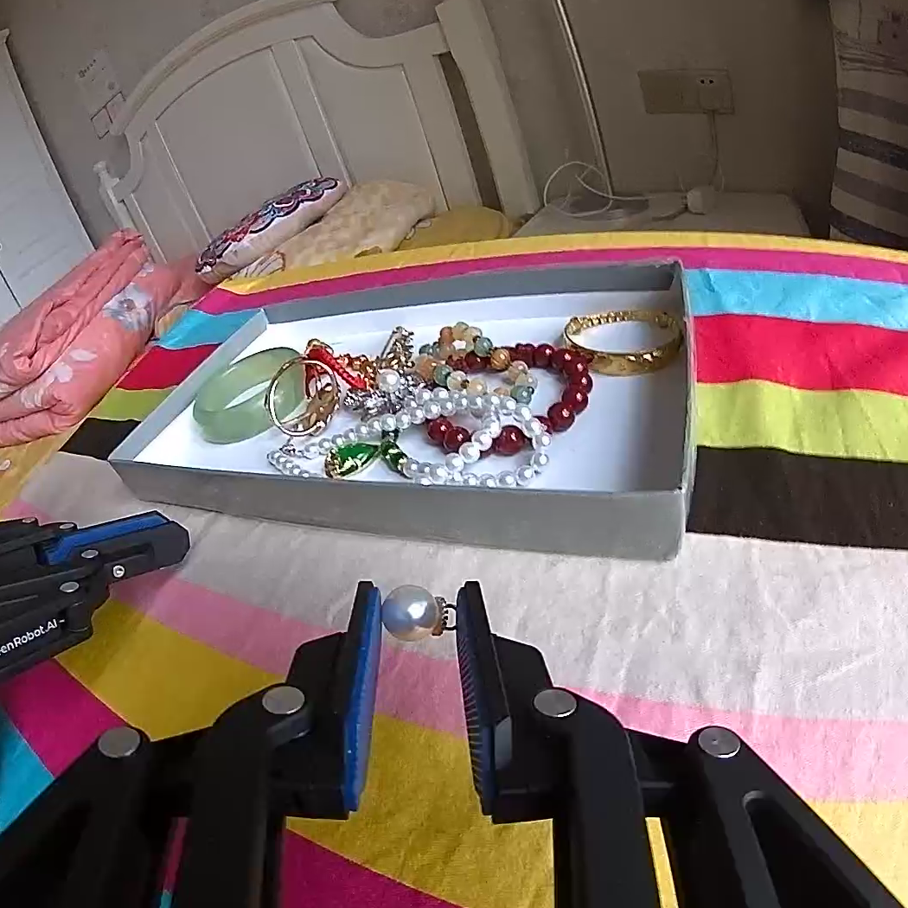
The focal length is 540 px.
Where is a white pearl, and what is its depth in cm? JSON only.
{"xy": [410, 610], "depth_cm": 12.3}
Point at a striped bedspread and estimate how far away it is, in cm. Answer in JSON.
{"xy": [847, 661], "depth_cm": 10.8}
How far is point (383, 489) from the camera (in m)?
0.181
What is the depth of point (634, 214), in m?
0.773
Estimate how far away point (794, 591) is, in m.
0.131
